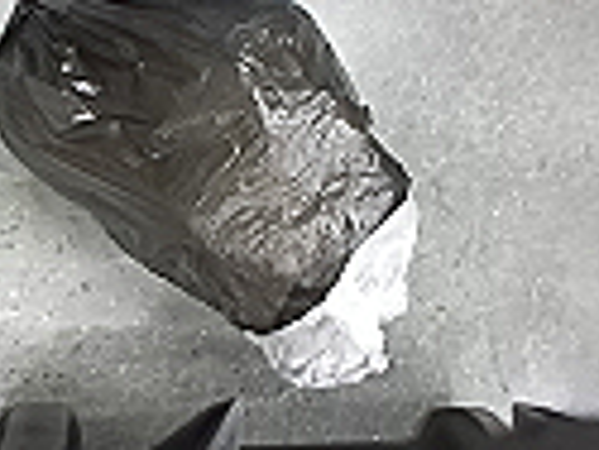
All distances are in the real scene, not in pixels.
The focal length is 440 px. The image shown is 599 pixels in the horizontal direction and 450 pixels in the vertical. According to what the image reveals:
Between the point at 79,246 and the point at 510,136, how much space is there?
682mm

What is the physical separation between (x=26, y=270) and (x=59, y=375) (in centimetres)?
12.2

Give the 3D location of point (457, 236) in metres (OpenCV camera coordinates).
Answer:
(0.259, 0.020, 0.710)

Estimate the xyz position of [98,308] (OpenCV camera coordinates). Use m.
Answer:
(-0.226, 0.094, 0.490)

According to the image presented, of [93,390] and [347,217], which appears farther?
[93,390]

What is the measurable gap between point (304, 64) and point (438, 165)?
449 millimetres

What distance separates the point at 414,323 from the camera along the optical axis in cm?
68.4

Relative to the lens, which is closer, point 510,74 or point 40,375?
point 40,375

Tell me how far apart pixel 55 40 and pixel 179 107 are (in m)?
0.110

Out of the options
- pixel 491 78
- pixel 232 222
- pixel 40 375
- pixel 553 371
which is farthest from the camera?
pixel 553 371

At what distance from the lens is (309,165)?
0.278m

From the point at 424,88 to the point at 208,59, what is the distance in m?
0.469

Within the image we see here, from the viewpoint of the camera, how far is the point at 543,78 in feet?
2.527

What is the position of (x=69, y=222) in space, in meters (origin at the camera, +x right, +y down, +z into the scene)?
(-0.250, -0.003, 0.474)

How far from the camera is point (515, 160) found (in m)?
0.754

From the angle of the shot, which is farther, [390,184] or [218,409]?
[390,184]

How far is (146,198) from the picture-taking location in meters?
0.293

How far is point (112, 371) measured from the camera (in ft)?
1.640

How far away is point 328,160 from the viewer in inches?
11.05

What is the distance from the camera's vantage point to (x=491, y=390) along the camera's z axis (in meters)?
0.776

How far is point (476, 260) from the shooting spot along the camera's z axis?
2.407ft

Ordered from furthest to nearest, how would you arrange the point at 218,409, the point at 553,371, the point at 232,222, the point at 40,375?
1. the point at 553,371
2. the point at 40,375
3. the point at 232,222
4. the point at 218,409

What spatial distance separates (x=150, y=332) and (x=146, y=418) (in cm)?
10.4
